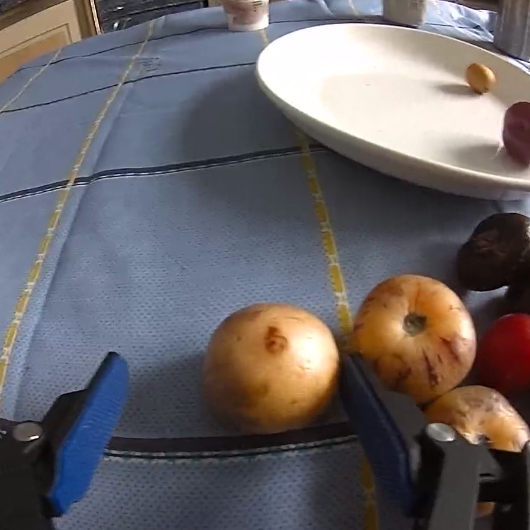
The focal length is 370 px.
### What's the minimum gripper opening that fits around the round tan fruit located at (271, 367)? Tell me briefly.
Maybe 1.6 inches.

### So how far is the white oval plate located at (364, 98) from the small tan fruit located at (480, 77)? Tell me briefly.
They're about 4.4 inches apart.

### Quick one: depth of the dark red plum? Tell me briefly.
Somewhere near 6.2 inches.

